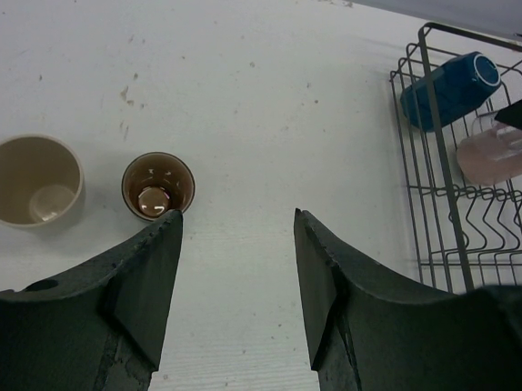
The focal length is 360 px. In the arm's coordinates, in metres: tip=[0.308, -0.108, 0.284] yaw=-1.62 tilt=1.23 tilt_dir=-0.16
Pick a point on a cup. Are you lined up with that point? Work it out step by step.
Cup: at (27, 181)
Going straight down, the gripper lands at: (169, 284)
Gap right in the image ≈ -0.148 m
Gap up in the image ≈ 0.089 m
Image right, in the arm's axes = (cos(yaw), sin(yaw)) = (cos(-1.62), sin(-1.62)) = (-0.049, -0.999)
Image up, in the arm's axes = (-sin(yaw), cos(yaw)) = (0.999, -0.049)
Move = gap right × image right + gap up × image up = -0.148 × (-0.049, -0.999) + 0.089 × (0.999, -0.049) = (0.096, 0.143) m
New position = tip + move = (0.308, -0.108) + (0.096, 0.143) = (0.404, 0.035) m
Distance to move = √(0.096² + 0.143²) = 0.172 m
Lined up (within 0.02 m)? 0.172 ≥ 0.02, so no
